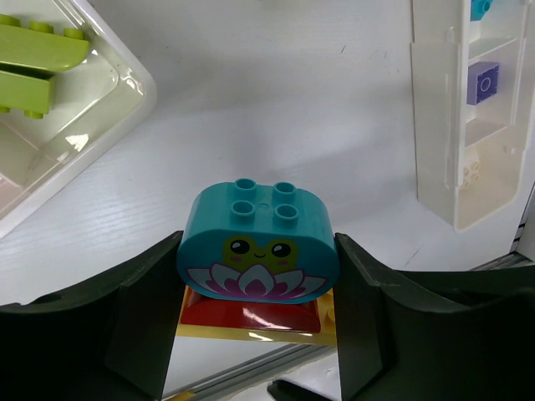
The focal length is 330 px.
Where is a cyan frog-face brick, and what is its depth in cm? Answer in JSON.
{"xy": [257, 244], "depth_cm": 11.7}
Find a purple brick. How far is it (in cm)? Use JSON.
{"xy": [483, 73], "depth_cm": 31.8}
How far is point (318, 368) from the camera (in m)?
0.461
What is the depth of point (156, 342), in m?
0.108
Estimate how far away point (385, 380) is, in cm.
7.4
